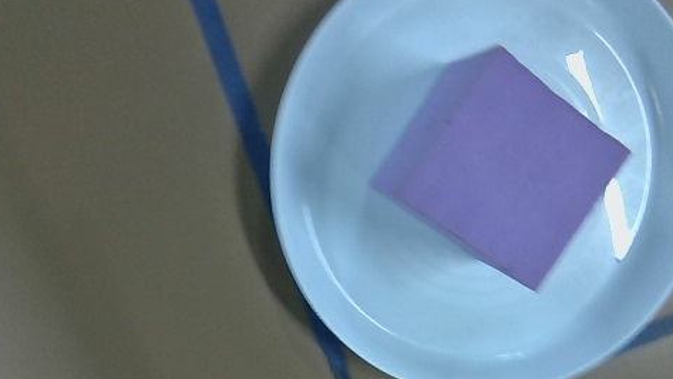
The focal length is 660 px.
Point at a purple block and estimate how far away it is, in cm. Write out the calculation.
Location: (497, 160)
Opposite edges: (452, 235), (551, 90)
Size in the image = √((551 - 452)² + (235 - 90)²) = 176 px
True size ≈ 6.2 cm
Depth = focal length · true size / size in the image = 660 · 6.2 / 176 = 23.2 cm
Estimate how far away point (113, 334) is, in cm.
29.7
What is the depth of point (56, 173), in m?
0.28
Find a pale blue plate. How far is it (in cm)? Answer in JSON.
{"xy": [420, 309], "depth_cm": 30.7}
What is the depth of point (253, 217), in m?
0.29
